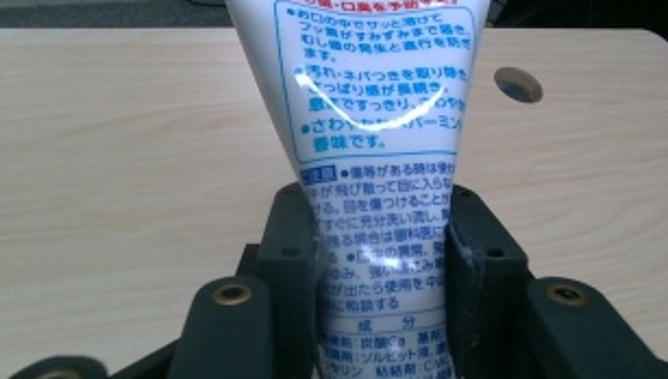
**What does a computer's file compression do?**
It encodes data more compactly so that files take up less storage space.

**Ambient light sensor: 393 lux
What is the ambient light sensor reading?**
393 lux

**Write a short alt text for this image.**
A robot gripper holds a white tube with Japanese printing above a light wooden table.

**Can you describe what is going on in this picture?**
A black gripper is holding a white toothpaste tube covered in blue Japanese text. Behind it is a pale wood-grain tabletop with a round hole near the upper right.

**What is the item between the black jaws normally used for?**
Brushing teeth

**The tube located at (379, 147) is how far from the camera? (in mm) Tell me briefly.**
The z-distance from the camera to the tube located at (379, 147) is 88 millimeters.

